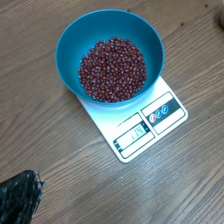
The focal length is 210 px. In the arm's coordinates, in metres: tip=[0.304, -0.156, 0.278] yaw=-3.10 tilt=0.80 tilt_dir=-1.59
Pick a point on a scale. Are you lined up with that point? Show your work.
Scale: at (150, 123)
Spot straight below the gripper: (128, 182)
Offset right in the picture ~ 0.035 m
Offset up in the picture ~ 0.101 m
Picture right, in the arm's axes = (cos(yaw), sin(yaw)) = (cos(-3.10), sin(-3.10)) = (-0.999, -0.042)
Picture up, in the arm's axes = (-sin(yaw), cos(yaw)) = (0.042, -0.999)
Move = offset right * picture right + offset up * picture up = 0.035 * (-0.999, -0.042) + 0.101 * (0.042, -0.999) = (-0.031, -0.102) m
New position = tip + move = (0.304, -0.156) + (-0.031, -0.102) = (0.273, -0.258) m
Length of the move = sqrt((-0.031)**2 + (-0.102)**2) = 0.107 m
Lined up (within 0.02 m)? 0.107 >= 0.02, so no
